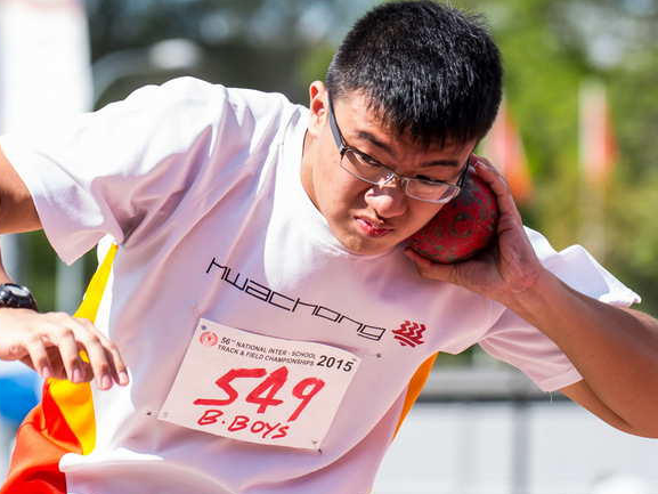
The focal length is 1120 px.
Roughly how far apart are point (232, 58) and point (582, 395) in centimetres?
4242

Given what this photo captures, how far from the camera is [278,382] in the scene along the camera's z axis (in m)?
2.77

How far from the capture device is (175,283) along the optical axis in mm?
2649

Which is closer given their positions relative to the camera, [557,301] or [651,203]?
[557,301]

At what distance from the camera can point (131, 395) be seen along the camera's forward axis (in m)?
2.68

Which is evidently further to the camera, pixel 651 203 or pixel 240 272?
pixel 651 203

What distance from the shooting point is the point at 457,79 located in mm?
2535

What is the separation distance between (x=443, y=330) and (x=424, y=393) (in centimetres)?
737

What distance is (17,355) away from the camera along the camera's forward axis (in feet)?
6.40

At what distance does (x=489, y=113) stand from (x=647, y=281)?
3312 centimetres

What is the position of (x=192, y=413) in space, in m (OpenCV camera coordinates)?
(-0.33, 0.40, 2.71)

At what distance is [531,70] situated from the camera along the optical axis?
39645mm

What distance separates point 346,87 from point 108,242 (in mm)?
750

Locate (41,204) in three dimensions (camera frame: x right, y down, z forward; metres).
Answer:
(-0.63, -0.09, 2.44)

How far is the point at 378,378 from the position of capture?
2.90m

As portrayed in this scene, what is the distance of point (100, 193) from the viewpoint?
8.13ft

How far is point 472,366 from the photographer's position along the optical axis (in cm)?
3261

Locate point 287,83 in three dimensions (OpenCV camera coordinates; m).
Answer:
(-1.63, -6.48, 44.39)

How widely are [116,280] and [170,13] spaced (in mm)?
43168

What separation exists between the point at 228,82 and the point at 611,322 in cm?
4162
